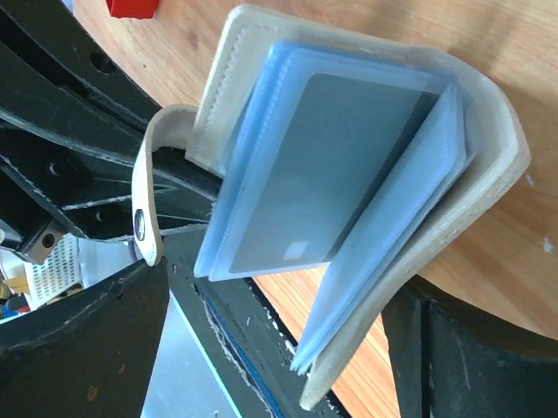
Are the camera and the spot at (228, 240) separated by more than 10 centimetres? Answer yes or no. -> yes
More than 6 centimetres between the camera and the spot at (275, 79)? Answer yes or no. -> yes
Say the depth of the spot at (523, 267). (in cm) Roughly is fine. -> 13
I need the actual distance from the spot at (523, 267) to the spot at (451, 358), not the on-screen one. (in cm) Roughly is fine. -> 7
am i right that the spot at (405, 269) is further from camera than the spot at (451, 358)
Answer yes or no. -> yes
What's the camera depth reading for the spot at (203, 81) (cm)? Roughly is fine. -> 29
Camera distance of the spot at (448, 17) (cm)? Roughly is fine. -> 14
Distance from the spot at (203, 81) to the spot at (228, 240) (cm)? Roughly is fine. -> 18
